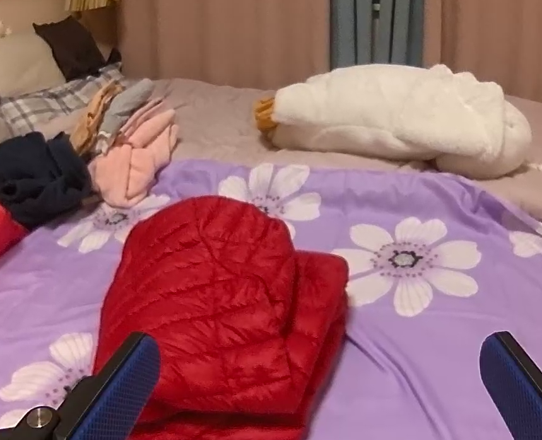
Prompt: Compare the depth of the point at (46, 294) and the sheet seen at (451, 359). Which is farther?
Response: point at (46, 294)

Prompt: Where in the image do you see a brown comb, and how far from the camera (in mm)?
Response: No brown comb in this image

Prompt: What's the range from the camera to the point at (67, 9)? Give it in mm. Leave out the unit.
Response: 1488

